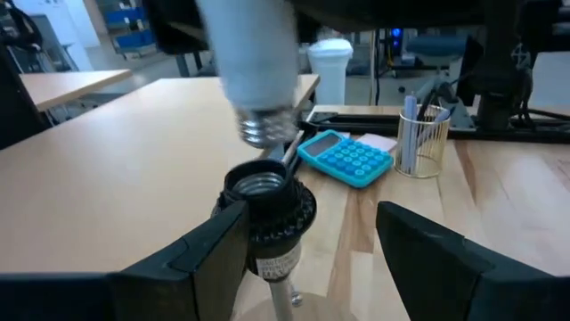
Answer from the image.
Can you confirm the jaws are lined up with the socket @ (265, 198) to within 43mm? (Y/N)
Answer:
Y.
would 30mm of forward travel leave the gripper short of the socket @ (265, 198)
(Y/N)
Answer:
N.
